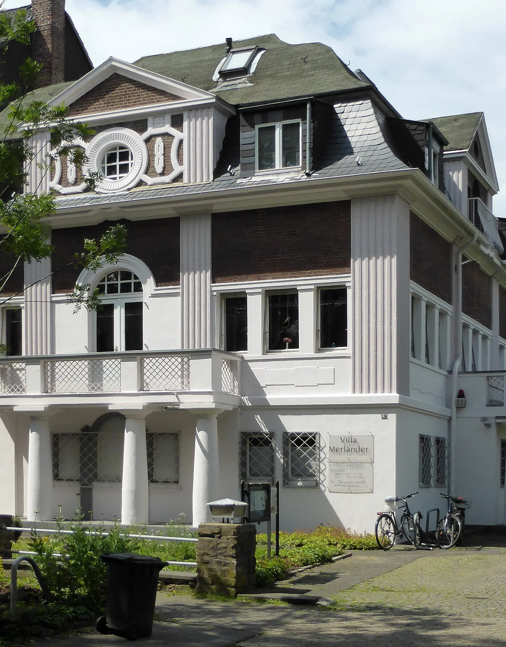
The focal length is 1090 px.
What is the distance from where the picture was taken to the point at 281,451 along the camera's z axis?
933 inches

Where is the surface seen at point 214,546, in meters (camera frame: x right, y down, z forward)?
(-0.53, 3.06, 15.02)

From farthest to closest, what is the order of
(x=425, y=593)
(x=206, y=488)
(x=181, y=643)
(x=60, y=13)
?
(x=60, y=13), (x=206, y=488), (x=425, y=593), (x=181, y=643)

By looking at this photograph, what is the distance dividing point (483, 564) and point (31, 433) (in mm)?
10462

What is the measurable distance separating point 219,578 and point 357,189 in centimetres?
1082

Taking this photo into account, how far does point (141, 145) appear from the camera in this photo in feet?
85.0

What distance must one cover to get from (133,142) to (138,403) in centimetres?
671

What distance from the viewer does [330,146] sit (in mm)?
24351

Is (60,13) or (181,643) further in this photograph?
(60,13)

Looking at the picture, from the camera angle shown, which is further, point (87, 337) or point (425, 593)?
point (87, 337)

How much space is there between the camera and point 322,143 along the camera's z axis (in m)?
24.3

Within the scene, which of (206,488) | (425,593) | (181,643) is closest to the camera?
(181,643)

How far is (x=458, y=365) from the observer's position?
27149 mm

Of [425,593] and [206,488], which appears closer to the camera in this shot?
[425,593]

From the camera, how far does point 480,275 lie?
104 feet

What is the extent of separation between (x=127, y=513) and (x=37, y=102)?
10667mm

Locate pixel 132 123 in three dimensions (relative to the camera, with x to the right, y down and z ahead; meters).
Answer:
(-2.88, -4.79, 25.91)

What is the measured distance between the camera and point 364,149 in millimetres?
23913

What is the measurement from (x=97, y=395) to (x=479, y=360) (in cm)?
1244

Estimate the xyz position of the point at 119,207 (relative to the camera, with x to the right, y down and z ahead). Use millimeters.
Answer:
(-3130, -2725, 25411)

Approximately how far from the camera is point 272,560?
1716 cm

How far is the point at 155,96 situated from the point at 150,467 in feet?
28.4

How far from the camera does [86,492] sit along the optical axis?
25.4m
